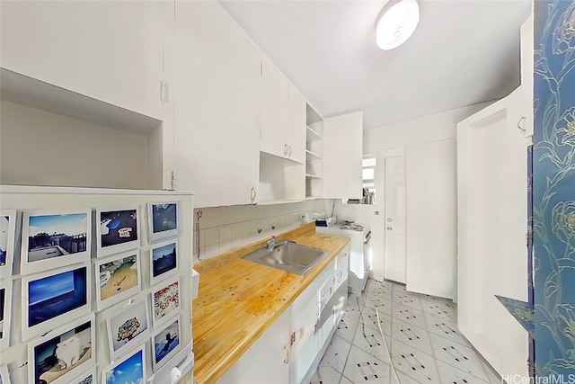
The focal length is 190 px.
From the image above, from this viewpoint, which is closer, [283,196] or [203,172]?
[203,172]

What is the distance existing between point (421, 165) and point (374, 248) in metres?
1.39

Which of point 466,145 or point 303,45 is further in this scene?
point 466,145

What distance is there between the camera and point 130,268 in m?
0.38

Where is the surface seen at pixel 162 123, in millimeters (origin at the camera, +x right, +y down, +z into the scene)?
(-496, -270, 749)

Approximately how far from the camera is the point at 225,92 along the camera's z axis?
101 centimetres

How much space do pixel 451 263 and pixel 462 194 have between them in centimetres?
113

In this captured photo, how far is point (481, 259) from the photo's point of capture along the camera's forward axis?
64.6 inches

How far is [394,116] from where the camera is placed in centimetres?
257

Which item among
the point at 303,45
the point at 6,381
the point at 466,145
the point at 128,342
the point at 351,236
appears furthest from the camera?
the point at 351,236

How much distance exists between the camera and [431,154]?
8.23 ft

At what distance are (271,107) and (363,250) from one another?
2141mm

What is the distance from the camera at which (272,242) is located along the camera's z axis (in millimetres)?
1766

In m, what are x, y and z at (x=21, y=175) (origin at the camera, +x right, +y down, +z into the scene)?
(-0.85, -0.05, 0.60)

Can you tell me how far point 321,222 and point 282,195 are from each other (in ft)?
3.14

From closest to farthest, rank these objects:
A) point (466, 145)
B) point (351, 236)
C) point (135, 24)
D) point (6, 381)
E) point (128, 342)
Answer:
point (6, 381) < point (128, 342) < point (135, 24) < point (466, 145) < point (351, 236)

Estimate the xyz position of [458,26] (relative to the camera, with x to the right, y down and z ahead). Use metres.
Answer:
(1.08, -1.05, 1.20)

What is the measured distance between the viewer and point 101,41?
0.58 meters

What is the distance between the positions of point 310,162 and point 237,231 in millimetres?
1351

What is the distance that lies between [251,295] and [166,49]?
119cm

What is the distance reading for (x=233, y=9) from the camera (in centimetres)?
107

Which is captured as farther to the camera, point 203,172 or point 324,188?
point 324,188

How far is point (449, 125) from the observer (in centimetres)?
242
